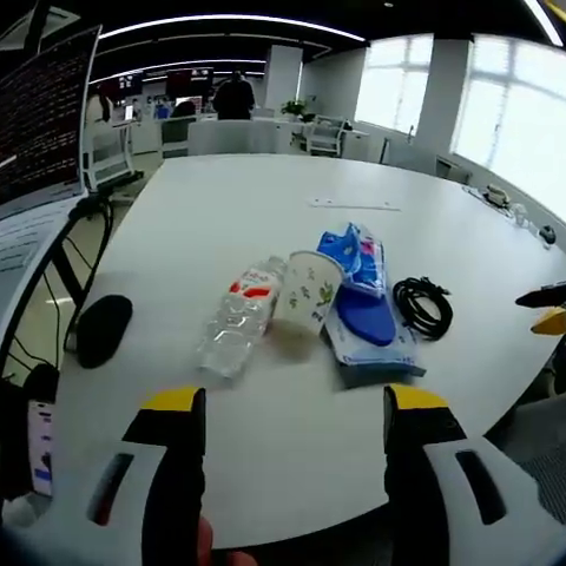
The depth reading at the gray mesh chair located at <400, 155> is 156.9 cm.
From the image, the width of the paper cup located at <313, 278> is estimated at 5.3 cm.
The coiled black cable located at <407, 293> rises 2.2 cm from the tabletop.
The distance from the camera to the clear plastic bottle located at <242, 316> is 24.6 cm.
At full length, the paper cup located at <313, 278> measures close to 8.8 cm.
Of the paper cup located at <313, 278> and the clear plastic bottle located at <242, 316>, the paper cup is taller.
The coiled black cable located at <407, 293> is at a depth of 34.5 cm.
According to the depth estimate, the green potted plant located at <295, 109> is 312.3 cm from the camera.
